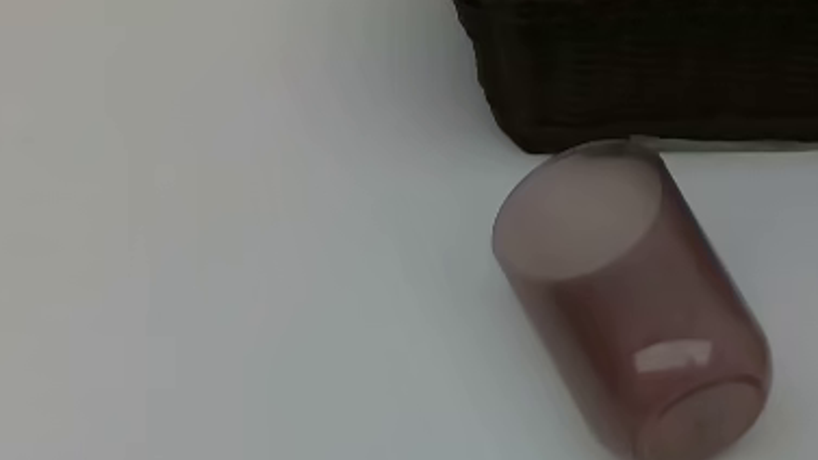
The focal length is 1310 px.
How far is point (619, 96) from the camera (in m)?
0.504
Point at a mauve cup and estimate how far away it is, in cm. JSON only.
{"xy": [630, 298], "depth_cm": 41.0}
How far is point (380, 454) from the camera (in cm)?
44.6
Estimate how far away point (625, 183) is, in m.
0.431
